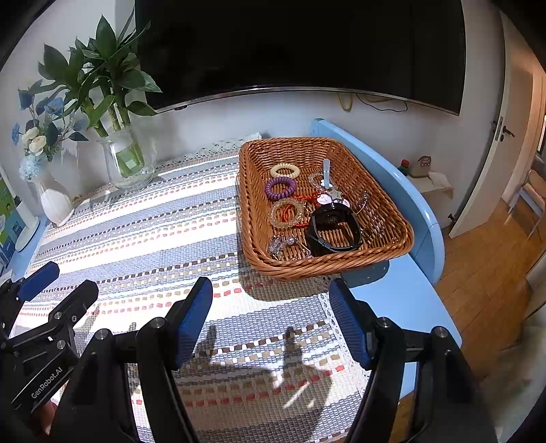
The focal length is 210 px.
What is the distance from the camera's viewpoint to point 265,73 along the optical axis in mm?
325

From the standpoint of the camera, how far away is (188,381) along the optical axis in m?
0.16

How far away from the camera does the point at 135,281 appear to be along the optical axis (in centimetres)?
25.1

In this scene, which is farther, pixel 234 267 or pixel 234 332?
pixel 234 267

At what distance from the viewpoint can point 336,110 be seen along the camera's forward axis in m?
0.51

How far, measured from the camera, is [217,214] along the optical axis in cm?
33.9

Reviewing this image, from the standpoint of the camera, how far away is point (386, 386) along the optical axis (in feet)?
0.13

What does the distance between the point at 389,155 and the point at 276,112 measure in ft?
1.49

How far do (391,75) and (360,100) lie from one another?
13.7 cm

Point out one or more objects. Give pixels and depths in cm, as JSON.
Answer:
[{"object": "wicker basket", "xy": [392, 211], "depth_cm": 23.7}, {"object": "striped tablecloth", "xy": [153, 218], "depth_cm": 34.6}]

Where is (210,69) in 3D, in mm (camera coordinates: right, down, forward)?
(-114, -289, 292)

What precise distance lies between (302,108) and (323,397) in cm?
58.8

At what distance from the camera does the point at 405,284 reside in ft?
0.75

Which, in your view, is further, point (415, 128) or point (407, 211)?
point (415, 128)

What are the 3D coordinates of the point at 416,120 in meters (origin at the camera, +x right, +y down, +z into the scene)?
(0.531, -0.391, 0.563)

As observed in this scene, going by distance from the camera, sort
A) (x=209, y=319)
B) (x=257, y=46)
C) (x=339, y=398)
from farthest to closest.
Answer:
(x=257, y=46) → (x=209, y=319) → (x=339, y=398)

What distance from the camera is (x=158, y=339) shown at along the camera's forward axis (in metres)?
0.06

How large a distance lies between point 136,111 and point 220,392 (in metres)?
0.45
